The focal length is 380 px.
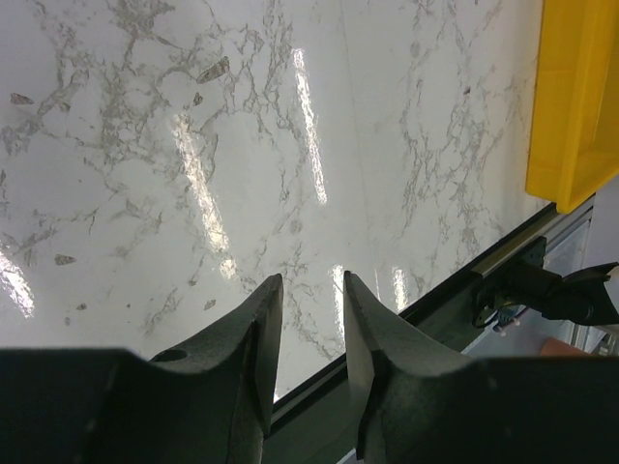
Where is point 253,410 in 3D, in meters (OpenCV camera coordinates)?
(-0.013, 0.037, 0.078)

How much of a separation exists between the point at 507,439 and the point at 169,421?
0.114 ft

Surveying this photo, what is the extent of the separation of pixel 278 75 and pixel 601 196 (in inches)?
29.44

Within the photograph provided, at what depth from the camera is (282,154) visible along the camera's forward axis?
0.958ft

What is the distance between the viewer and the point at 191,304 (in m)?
0.283

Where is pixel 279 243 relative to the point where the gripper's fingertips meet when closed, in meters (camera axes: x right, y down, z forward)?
(-0.028, -0.011, 0.166)

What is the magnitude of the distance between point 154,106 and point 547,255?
0.685m

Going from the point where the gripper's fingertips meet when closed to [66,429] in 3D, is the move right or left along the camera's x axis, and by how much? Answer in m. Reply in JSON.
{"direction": "left", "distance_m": 0.018}

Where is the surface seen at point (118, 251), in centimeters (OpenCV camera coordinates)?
(-12.6, 1.2, 24.1)

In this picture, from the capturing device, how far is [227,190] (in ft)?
0.899

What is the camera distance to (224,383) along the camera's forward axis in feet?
0.179

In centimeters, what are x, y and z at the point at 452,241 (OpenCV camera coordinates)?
(17.2, 0.9, 47.3)

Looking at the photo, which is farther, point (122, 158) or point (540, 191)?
point (540, 191)

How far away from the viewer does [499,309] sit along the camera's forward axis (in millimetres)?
609

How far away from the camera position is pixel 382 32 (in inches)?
12.36

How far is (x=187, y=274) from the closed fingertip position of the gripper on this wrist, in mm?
155

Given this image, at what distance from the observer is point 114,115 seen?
0.218 meters

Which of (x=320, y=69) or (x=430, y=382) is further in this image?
(x=320, y=69)

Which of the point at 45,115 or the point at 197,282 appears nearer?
the point at 45,115

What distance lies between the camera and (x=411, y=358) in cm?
7.1

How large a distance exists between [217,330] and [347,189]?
0.266m

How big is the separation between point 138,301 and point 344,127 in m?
0.209

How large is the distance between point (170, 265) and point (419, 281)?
0.299 meters

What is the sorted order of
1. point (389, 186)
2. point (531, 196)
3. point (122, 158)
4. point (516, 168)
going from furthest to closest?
point (531, 196), point (516, 168), point (389, 186), point (122, 158)

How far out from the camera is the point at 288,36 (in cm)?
26.6

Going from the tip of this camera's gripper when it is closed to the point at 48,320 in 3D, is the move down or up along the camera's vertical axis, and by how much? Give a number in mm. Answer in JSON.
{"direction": "down", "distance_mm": 34}

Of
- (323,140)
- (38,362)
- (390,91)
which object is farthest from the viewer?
(390,91)
